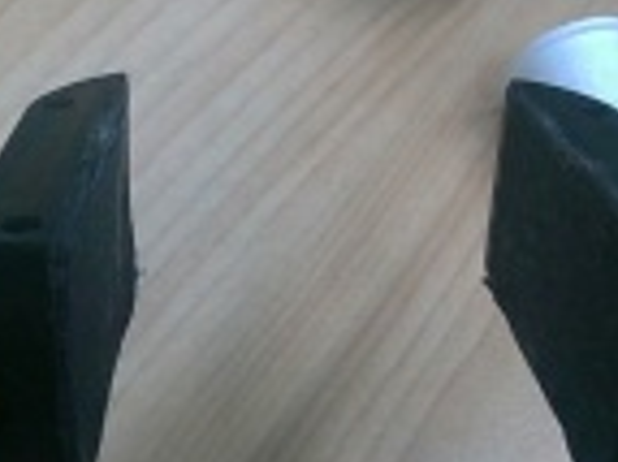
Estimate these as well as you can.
Measure how much further back the spot at pixel <244, 36> is relative to the spot at pixel <347, 373>.
Options: 3.0 cm | 5.6 cm
3.0 cm
Could you estimate how far the white tube at <607, 71> is from the camera?
Options: 42.0 cm | 26.3 cm | 16.5 cm | 10.3 cm
16.5 cm
What is the distance between the camera and the spot at pixel <144, 97>?
Options: 28.3 cm | 11.2 cm | 44.9 cm | 17.8 cm
17.8 cm
